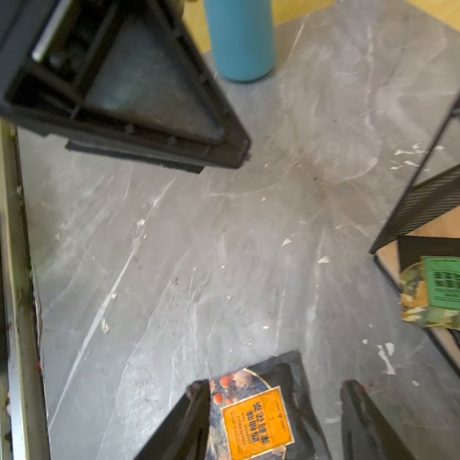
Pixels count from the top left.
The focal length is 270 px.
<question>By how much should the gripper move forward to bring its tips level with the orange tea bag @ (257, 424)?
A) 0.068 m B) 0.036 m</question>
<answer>A) 0.068 m</answer>
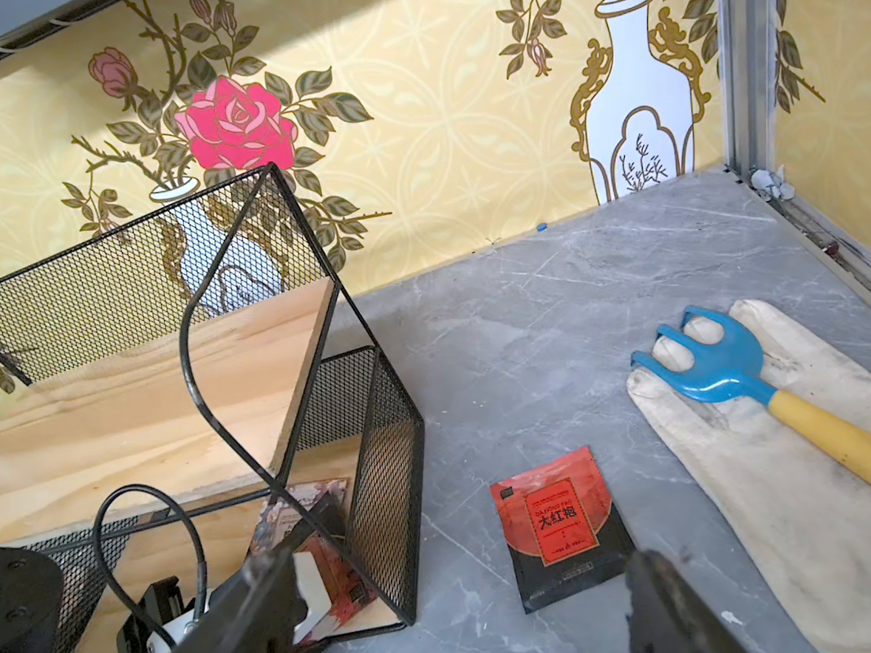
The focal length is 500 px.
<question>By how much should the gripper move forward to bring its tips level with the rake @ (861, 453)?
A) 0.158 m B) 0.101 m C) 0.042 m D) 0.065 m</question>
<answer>A) 0.158 m</answer>
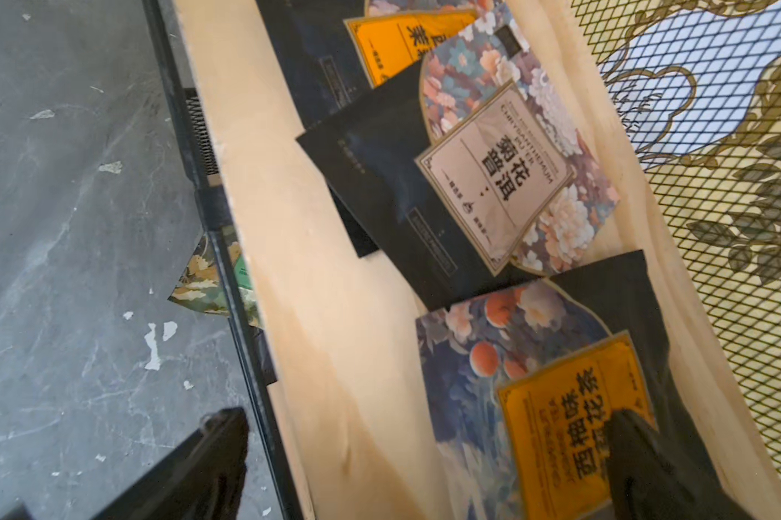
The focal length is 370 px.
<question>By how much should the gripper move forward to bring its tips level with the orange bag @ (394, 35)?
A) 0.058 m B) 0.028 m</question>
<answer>A) 0.058 m</answer>
